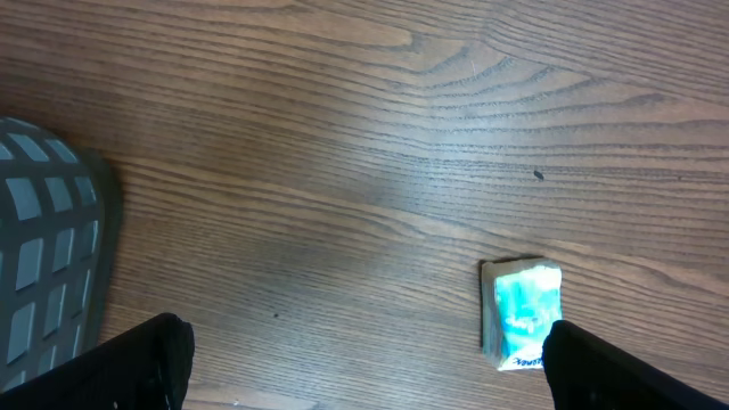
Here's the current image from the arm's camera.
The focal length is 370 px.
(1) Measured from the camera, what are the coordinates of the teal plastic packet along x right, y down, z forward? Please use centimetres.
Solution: (10.4, 5.2, 24.9)
